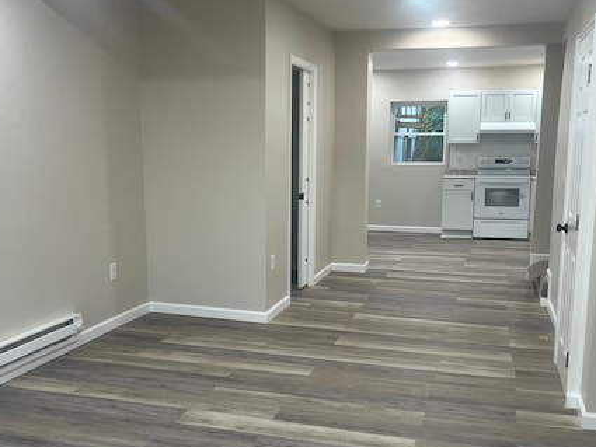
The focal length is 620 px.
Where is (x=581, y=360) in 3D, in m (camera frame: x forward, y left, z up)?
(3.22, -1.47, -0.72)

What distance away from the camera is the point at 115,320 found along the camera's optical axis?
4.60 metres

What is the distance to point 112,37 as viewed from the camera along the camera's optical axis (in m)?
4.46

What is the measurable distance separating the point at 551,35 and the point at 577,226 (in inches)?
134

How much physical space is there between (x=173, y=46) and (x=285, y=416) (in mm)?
2955

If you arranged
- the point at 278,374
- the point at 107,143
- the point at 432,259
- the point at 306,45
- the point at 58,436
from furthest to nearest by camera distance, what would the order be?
the point at 432,259 → the point at 306,45 → the point at 107,143 → the point at 278,374 → the point at 58,436

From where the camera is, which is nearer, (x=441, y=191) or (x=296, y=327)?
(x=296, y=327)

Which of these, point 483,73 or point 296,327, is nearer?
point 296,327

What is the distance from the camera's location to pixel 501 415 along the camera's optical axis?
3200 millimetres

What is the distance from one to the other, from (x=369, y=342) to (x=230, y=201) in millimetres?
1484

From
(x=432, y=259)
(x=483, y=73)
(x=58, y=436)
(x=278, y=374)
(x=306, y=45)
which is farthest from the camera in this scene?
(x=483, y=73)

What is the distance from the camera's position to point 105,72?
14.5ft

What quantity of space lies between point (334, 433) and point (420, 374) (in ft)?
3.24

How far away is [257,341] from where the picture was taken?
14.3 ft

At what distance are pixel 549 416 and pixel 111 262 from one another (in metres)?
3.06

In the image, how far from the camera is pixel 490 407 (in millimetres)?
3304

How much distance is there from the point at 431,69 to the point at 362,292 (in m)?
5.01

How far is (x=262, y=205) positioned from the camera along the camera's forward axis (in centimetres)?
468

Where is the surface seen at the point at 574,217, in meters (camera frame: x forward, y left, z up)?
(3.57, -1.58, 0.03)

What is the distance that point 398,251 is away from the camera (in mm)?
8217

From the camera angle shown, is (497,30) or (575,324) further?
(497,30)

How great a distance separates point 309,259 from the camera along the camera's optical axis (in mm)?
6065

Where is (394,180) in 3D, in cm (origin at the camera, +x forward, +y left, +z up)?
(999, -154, 69)
